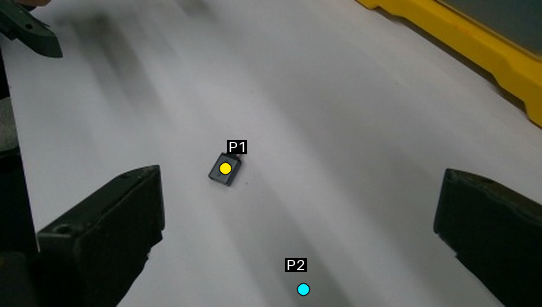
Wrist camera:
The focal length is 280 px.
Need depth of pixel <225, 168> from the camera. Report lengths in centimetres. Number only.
17.6
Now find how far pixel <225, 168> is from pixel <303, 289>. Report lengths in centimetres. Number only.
8.3
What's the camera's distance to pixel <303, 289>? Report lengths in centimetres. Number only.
14.5
